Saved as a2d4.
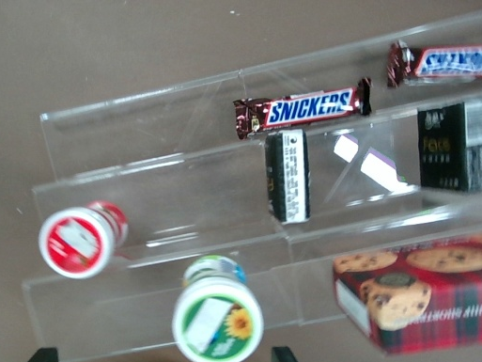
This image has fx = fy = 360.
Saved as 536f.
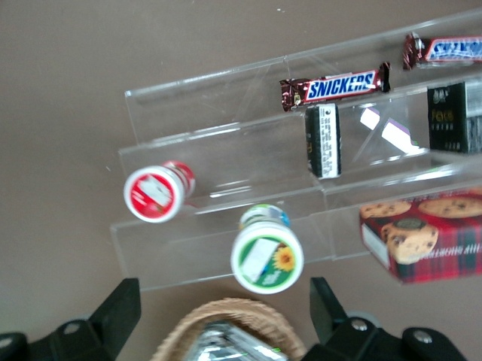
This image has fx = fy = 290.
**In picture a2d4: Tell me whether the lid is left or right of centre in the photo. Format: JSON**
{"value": "left"}

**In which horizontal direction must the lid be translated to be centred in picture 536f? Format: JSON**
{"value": "right"}

